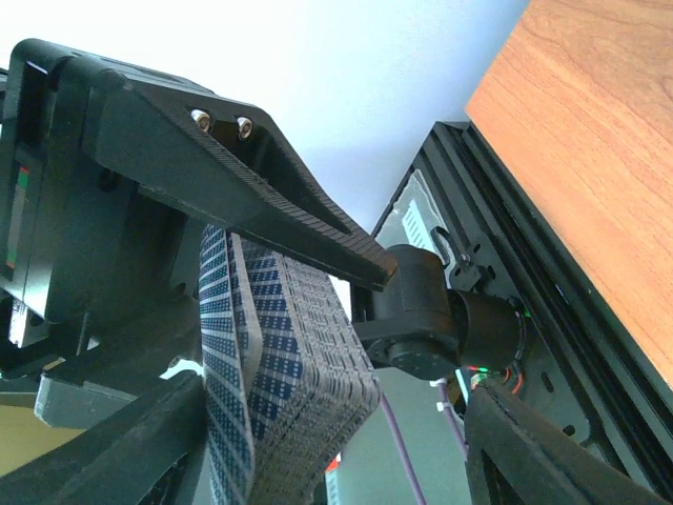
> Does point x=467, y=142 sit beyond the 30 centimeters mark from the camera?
yep
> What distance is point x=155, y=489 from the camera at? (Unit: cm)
7.3 centimeters
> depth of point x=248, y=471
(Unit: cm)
6.2 centimeters
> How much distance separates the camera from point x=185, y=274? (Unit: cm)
15.5 centimeters
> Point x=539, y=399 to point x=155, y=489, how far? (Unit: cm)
30.2 centimeters
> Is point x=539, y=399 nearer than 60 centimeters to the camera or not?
yep
